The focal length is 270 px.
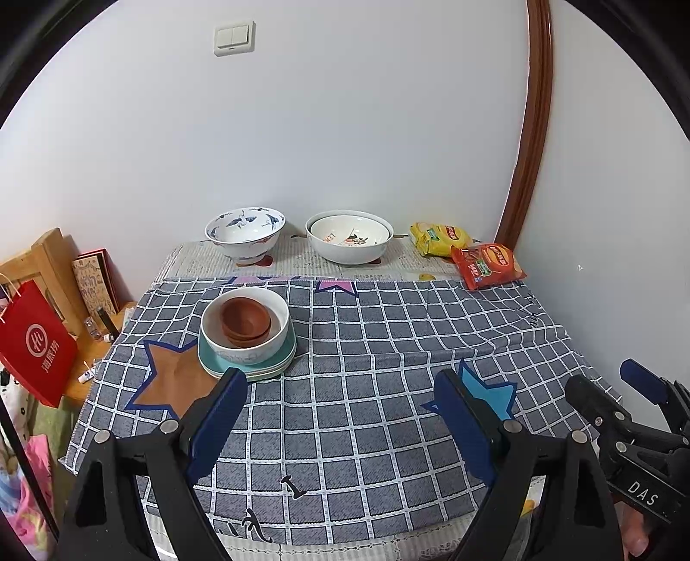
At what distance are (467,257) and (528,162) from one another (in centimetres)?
41.8

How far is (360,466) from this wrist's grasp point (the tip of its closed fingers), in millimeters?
203

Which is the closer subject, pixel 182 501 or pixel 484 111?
pixel 182 501

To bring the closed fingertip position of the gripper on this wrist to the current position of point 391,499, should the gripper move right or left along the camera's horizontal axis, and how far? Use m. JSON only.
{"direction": "right", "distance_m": 0.057}

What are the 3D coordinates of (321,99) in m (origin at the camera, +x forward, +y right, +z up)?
(0.470, -0.044, 0.449)

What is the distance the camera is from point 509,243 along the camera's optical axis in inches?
28.82

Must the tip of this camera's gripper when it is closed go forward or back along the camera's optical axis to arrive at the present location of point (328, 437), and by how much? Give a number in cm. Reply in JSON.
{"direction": "forward", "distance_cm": 15.7}

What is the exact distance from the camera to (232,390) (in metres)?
0.098

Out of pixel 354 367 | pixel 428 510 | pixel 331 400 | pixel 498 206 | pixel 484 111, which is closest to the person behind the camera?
pixel 428 510

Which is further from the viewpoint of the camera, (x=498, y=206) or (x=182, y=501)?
(x=498, y=206)

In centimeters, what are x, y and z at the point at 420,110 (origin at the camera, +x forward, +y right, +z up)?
(50.5, 19.4, 46.1)

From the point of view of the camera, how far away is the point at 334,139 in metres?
0.537

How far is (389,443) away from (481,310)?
32.9 cm

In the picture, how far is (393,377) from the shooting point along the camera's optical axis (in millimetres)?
358

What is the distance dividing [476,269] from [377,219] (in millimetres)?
263

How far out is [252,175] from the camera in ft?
1.838

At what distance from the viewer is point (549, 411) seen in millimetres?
299

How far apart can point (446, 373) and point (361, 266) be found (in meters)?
0.473

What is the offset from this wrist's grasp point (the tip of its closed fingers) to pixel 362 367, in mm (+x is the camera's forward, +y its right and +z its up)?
(226, 30, -58)

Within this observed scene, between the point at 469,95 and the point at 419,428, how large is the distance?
753mm

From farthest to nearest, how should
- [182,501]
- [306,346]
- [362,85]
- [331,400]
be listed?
1. [362,85]
2. [306,346]
3. [331,400]
4. [182,501]

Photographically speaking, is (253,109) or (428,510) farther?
(253,109)

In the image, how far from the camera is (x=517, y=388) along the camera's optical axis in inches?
13.42

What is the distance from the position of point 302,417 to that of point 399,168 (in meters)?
0.594

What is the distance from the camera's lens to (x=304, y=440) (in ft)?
0.923

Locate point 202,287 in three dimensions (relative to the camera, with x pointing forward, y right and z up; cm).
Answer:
(47.6, -27.2, 2.5)

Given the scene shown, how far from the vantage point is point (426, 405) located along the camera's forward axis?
326 mm
